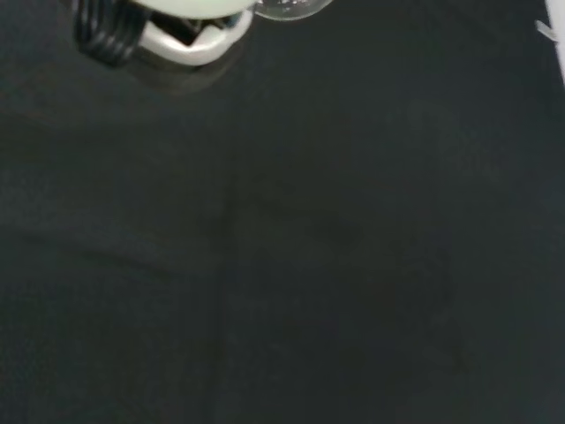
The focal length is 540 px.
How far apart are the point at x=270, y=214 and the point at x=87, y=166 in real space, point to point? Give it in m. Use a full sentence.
The real-world distance between the point at x=270, y=214 and the point at x=87, y=166 is approximately 0.132 m.
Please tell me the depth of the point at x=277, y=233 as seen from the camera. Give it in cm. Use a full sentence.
The distance between the lens and the point at x=277, y=233 is 39.9 cm.
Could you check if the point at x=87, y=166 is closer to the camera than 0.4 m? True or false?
true
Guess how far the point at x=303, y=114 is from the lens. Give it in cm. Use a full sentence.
Relative to the camera, the point at x=303, y=114 sits at a depth of 45.6 cm.
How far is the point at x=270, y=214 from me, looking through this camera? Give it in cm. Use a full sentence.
The estimated depth of the point at x=270, y=214 from the camera is 40.1 cm.
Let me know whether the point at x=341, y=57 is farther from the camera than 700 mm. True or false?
false
